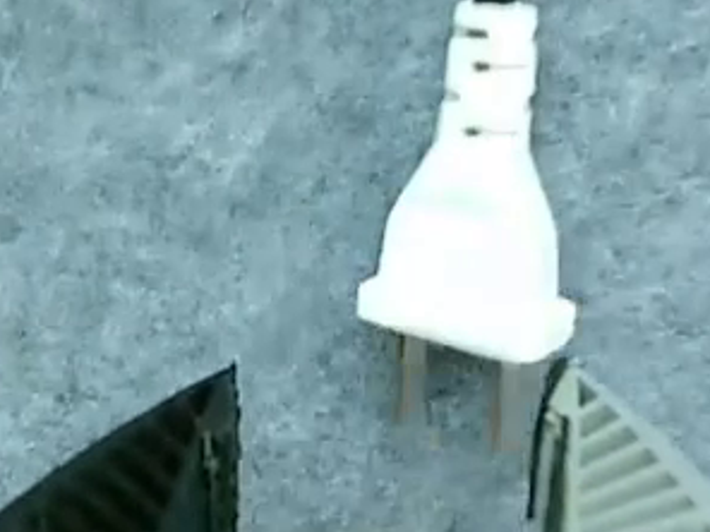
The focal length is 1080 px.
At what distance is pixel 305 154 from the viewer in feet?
0.437

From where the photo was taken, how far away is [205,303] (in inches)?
5.62

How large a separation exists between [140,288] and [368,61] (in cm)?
4.3

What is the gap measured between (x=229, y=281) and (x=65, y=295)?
0.023 m

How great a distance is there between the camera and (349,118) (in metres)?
0.131

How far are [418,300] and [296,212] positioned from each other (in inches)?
0.77

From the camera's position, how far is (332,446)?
15.0 cm

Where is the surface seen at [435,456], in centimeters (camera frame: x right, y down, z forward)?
(1.1, 2.6, 15.0)

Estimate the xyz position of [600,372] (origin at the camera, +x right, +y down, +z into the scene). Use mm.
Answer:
(32, 14, 142)

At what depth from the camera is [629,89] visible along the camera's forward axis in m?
0.127

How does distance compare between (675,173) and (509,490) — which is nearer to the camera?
(675,173)

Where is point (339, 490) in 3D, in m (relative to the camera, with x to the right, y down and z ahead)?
(-0.002, 0.032, 0.153)

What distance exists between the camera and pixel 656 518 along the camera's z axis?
10.1cm

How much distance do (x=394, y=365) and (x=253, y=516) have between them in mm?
33

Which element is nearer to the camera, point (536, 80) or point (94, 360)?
point (536, 80)

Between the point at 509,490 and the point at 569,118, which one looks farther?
the point at 509,490

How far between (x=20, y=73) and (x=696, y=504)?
0.091m

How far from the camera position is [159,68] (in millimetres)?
130

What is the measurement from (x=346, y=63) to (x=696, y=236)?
4.7 cm

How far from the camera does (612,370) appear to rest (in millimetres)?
142

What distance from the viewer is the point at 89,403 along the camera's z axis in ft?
0.493
